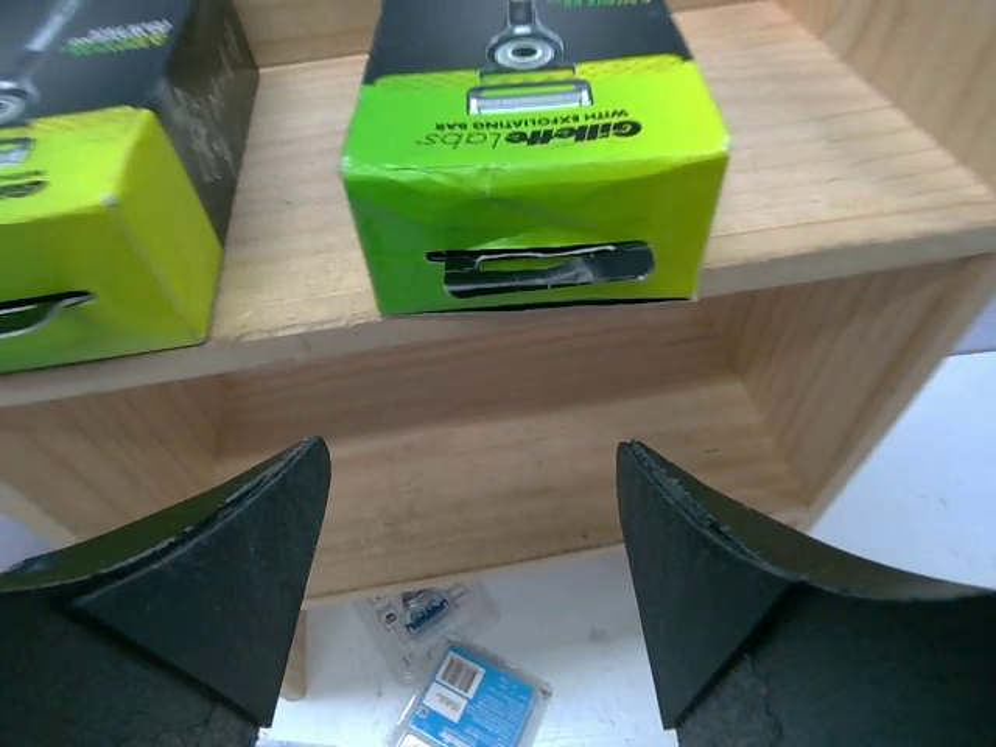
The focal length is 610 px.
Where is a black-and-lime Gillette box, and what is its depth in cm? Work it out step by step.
Location: (537, 148)
Endpoints: (343, 157), (727, 157)
Apparent size = 727 − 343 = 384 px
Actual size ≈ 9.5 cm
Depth = focal length × actual size ÷ apparent size = 610 × 9.5 ÷ 384 = 15.1 cm
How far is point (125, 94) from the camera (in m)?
0.180
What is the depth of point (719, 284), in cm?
20.4
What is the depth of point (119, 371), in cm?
19.1
